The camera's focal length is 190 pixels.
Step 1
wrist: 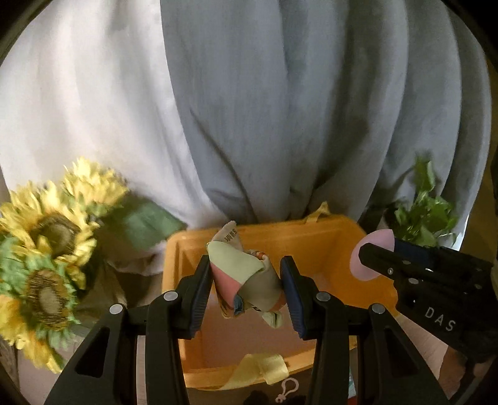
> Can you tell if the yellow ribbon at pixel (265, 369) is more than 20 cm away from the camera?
No.
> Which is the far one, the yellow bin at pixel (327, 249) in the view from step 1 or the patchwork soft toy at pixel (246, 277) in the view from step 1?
yellow bin
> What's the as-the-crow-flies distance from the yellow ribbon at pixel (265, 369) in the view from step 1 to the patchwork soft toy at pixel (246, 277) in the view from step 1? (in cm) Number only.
9.7
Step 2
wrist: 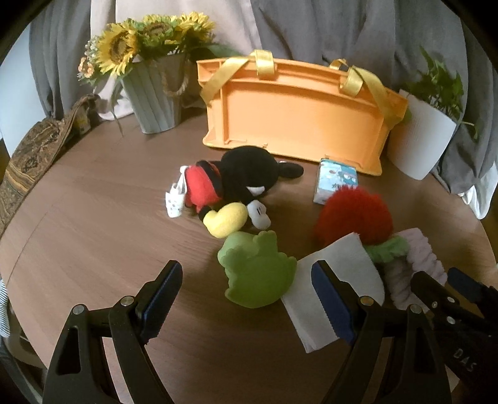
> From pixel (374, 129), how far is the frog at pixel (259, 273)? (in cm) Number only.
24.3
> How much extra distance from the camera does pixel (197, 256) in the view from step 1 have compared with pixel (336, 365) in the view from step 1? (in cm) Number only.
22.1
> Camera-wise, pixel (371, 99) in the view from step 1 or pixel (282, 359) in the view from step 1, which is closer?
pixel (282, 359) in the view from step 1
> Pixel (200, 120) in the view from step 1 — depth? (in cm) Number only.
24.3
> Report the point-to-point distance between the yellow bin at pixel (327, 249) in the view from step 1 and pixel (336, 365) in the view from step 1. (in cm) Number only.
30.0
